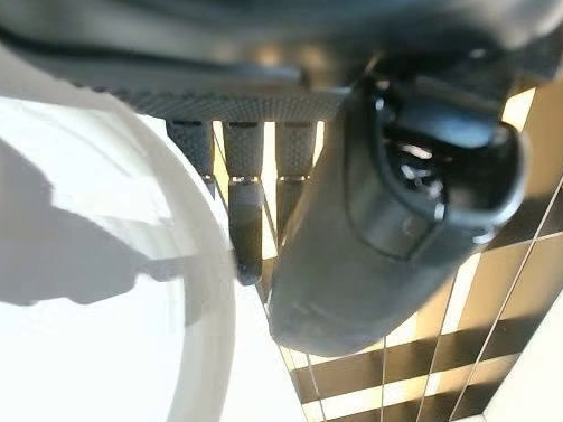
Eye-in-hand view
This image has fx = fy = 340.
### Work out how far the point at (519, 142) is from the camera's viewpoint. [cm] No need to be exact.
roughly 5 centimetres

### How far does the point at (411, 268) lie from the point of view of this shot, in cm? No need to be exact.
roughly 6 centimetres

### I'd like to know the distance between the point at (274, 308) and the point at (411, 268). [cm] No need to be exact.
roughly 5 centimetres

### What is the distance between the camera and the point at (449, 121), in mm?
roughly 53 millimetres

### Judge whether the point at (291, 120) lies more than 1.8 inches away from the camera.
yes

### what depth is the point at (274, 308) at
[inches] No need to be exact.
roughly 4 inches

